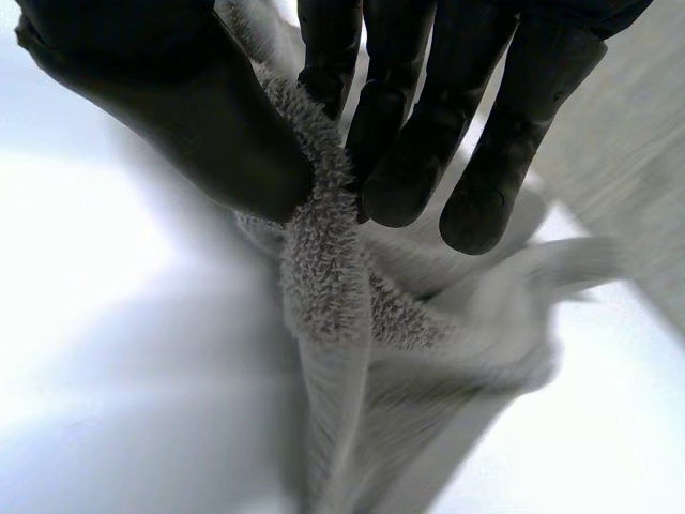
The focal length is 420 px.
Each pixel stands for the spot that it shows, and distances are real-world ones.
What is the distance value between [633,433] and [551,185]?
1.340ft

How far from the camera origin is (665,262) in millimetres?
523

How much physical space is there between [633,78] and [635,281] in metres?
0.268

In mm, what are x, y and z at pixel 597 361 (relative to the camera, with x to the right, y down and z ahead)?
(218, 91, 352)

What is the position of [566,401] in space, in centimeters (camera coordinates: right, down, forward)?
(16.2, 10.5, 29.8)

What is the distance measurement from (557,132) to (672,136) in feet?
0.471

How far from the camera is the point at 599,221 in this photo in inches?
22.90

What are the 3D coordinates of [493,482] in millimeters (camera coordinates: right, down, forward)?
(89, 131, 240)

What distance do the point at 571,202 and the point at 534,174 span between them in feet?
0.235

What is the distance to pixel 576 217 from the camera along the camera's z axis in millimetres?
604

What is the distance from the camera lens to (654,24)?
536mm

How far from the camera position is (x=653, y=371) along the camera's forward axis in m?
0.398

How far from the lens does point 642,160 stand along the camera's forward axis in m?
0.543

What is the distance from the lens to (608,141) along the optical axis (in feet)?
1.883

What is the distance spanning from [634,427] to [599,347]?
71 millimetres

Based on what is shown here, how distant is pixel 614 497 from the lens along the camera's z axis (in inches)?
10.58

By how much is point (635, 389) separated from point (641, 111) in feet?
1.252

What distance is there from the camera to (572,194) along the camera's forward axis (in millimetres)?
609
